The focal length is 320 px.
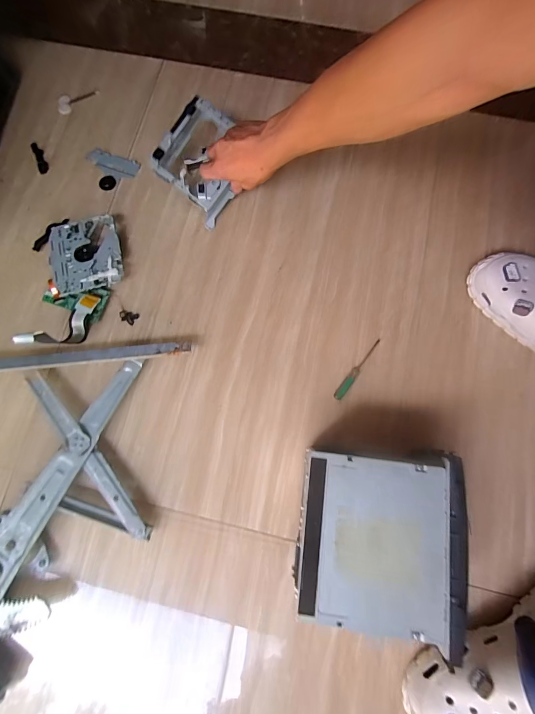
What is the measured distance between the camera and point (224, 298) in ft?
1.756

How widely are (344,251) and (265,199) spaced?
0.171m

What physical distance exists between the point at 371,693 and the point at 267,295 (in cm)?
59.7

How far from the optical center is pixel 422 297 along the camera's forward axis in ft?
1.708

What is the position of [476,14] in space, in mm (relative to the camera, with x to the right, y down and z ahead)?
(130, -214, 198)

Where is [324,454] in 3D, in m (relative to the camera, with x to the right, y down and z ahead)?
(0.068, 0.117, 0.381)

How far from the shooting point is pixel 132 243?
0.556 meters

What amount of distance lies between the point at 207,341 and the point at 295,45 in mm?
641

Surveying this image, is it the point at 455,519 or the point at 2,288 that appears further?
the point at 2,288

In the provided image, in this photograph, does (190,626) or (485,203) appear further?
(190,626)

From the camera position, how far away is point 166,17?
65.0 cm

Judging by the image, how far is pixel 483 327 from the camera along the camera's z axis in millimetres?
518

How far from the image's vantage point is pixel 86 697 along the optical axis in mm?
541

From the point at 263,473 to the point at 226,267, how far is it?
345mm

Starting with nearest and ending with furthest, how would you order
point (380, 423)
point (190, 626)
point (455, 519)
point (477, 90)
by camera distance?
1. point (477, 90)
2. point (455, 519)
3. point (380, 423)
4. point (190, 626)

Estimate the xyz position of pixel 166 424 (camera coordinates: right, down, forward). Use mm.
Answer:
(-155, 104, 487)

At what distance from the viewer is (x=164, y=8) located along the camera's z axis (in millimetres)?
655

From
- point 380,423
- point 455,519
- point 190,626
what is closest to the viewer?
point 455,519

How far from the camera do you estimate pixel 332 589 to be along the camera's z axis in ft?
1.158

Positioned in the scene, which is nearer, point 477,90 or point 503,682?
point 477,90

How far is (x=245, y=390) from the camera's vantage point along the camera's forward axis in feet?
1.641

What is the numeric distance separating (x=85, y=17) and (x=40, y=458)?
0.839 metres

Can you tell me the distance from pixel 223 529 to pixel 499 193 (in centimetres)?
74.1
